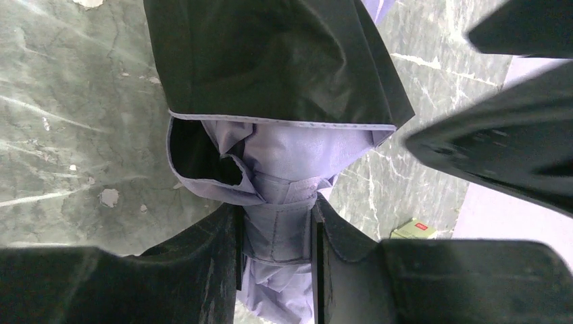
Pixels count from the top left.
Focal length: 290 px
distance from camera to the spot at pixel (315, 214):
10.9 cm
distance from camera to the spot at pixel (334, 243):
7.9 cm
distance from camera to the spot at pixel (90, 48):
10.1 cm
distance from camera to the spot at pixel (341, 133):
11.0 cm
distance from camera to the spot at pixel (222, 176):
11.2 cm
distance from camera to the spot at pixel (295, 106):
9.1 cm
